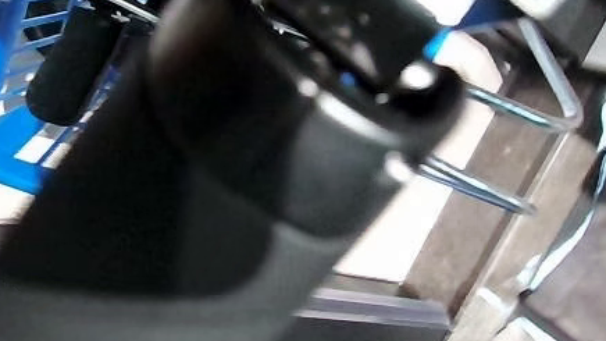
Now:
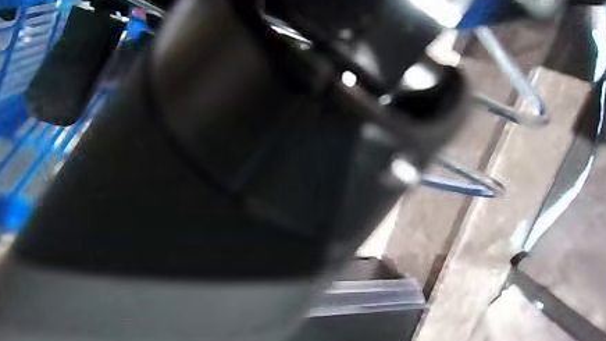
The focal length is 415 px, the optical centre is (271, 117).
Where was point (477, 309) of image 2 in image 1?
[486, 338]
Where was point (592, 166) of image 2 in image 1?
[591, 220]
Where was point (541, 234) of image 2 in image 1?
[546, 274]
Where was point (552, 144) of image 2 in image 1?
[566, 197]
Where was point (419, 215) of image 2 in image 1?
[446, 245]
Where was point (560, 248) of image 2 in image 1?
[564, 287]
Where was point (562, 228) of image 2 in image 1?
[565, 271]
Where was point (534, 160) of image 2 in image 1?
[552, 208]
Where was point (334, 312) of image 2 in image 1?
[384, 321]
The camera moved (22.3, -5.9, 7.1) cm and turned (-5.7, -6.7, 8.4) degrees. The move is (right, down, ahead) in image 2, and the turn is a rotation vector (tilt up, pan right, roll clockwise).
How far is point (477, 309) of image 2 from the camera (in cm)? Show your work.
Same point in image 1: (486, 338)
Lens distortion: small
With the camera's turn undone = (486, 338) rotated by (5.7, 6.7, -8.4) degrees = (569, 264)
Parallax in x = 569 − 477 = 92 px
Pixels from centre = 569 − 271 = 298 px
Depth = (focal length × move right − pixels from centre × move ahead) ÷ parallax = (415 × 22.3 − 298 × 7.1) ÷ 92 = (9254.5 − 2115.8) ÷ 92 = 7138.7 ÷ 92 = 77.6 cm
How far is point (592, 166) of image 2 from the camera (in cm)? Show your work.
Same point in image 1: (591, 220)
Lens distortion: small
With the camera's turn undone = (591, 220) rotated by (5.7, 6.7, -8.4) degrees = (681, 130)
Parallax in x = 681 − 592 = 89 px
Pixels from centre = 681 − 271 = 410 px
Depth = (focal length × move right − pixels from centre × move ahead) ÷ parallax = (415 × 22.3 − 410 × 7.1) ÷ 89 = (9254.5 − 2911) ÷ 89 = 6343.5 ÷ 89 = 71.3 cm
